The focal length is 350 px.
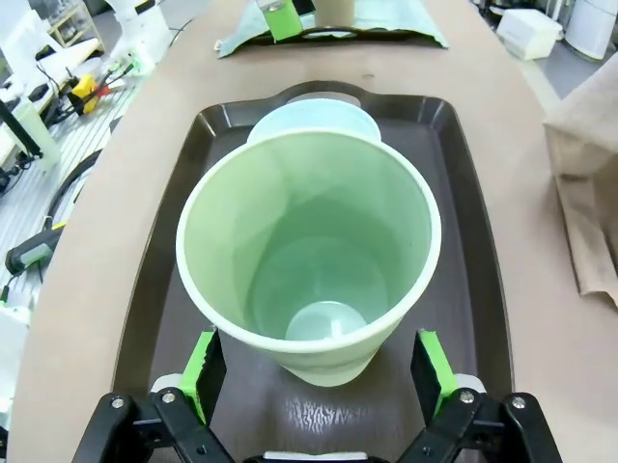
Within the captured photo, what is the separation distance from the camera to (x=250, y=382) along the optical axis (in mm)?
235

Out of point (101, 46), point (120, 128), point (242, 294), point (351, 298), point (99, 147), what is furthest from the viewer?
point (101, 46)

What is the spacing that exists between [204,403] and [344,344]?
5.7 centimetres

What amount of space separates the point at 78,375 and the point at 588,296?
460mm

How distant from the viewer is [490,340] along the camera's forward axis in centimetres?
22.3

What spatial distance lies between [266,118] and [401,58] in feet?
0.868

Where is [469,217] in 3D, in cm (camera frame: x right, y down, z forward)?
(13.3, -1.9, 27.7)

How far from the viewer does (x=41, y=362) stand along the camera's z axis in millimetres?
257

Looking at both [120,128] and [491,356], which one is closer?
[491,356]

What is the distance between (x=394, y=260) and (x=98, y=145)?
0.750 meters

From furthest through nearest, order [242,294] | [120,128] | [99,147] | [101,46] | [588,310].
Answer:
[101,46] → [99,147] → [120,128] → [588,310] → [242,294]

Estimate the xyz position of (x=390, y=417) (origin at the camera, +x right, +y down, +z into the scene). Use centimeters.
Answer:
(5.3, 12.1, 21.3)

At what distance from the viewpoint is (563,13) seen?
1914mm

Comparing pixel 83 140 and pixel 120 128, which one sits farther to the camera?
pixel 83 140

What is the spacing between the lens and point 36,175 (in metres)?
0.637

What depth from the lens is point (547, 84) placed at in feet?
5.794

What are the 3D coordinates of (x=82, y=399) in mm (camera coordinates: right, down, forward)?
(-202, 140, 237)

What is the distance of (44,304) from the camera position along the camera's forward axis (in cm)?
29.1

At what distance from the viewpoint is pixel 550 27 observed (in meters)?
1.663

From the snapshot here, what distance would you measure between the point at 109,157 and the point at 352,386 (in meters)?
0.397

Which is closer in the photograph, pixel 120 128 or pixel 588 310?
pixel 588 310

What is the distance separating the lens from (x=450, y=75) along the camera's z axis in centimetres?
41.3

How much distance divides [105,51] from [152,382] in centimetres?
353.9
